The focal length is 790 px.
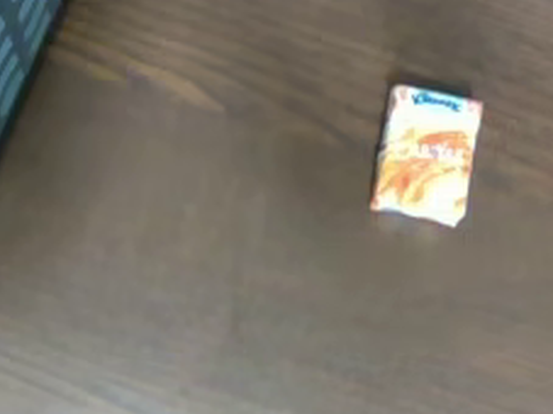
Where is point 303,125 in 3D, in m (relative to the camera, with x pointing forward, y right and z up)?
(0.483, 0.017, 0.050)

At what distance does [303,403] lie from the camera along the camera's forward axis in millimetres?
448

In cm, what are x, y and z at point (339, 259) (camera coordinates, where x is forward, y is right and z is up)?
(46.6, 3.8, -3.0)

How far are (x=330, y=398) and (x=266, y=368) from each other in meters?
0.039

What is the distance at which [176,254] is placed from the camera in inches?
18.22

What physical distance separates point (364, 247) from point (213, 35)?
0.530 feet

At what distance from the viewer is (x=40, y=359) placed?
1.467ft

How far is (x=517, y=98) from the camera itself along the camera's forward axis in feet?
1.620

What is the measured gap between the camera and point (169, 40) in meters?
0.491

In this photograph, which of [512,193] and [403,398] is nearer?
[403,398]

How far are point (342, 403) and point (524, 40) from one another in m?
0.258

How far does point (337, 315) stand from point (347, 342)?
0.053ft

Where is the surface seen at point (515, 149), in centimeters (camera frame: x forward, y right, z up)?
(48.6, 15.0, 3.6)

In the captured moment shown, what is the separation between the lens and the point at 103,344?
0.450 m

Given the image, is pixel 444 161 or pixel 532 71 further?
pixel 532 71

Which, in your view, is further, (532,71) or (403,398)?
(532,71)

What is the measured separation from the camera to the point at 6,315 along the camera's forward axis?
1.480 feet

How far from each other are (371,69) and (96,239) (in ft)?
0.644

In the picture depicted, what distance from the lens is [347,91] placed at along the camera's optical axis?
0.490m

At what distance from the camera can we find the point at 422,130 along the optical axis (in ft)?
1.491

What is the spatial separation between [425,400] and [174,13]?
0.278 meters
